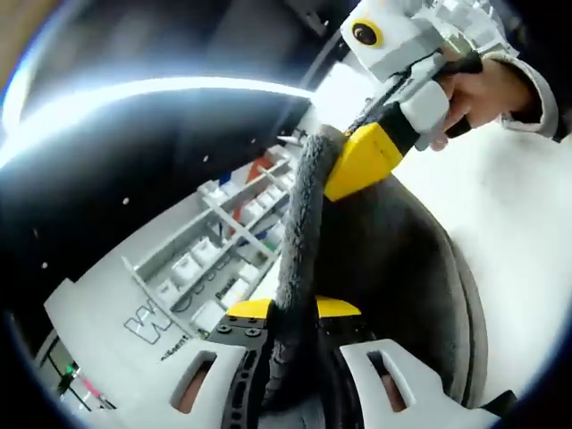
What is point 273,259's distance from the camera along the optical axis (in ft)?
8.383

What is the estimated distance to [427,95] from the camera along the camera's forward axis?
0.064 metres

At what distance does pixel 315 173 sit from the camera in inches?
3.84

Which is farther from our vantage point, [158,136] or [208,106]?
[208,106]

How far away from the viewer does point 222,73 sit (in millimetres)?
2228

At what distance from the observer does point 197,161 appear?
9.964 feet

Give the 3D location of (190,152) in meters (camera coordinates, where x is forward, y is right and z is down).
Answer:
(2.723, -1.642, -0.999)

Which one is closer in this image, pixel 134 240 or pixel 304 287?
pixel 304 287

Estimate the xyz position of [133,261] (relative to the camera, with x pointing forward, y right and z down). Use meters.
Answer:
(2.022, -2.318, 0.726)

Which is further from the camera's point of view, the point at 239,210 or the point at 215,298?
the point at 239,210

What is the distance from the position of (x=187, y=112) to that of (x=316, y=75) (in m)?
4.357

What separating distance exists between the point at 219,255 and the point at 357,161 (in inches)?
93.31

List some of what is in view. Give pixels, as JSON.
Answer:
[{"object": "dark grey towel", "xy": [393, 258]}, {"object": "white table", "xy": [518, 233]}]

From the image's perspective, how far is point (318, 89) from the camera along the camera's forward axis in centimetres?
515.9

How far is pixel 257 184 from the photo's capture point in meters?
3.850

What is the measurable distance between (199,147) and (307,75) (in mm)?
3829

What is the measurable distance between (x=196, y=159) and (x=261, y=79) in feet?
6.711

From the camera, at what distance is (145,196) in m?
2.240
